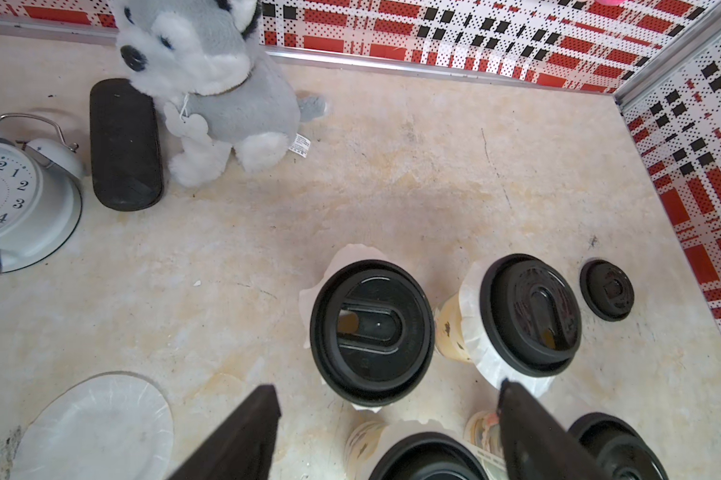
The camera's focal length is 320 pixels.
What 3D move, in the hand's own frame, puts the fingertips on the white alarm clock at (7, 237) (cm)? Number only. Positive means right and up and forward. [-34.3, -5.6, 18.9]
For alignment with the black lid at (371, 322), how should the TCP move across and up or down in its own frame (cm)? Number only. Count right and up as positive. [-1.1, -6.5]
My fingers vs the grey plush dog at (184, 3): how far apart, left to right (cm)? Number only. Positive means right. -15.3
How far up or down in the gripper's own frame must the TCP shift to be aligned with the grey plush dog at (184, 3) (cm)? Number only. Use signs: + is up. 11.5
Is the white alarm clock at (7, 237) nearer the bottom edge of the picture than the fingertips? no
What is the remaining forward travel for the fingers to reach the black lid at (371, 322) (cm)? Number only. 9.9
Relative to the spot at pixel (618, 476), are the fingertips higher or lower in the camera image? higher
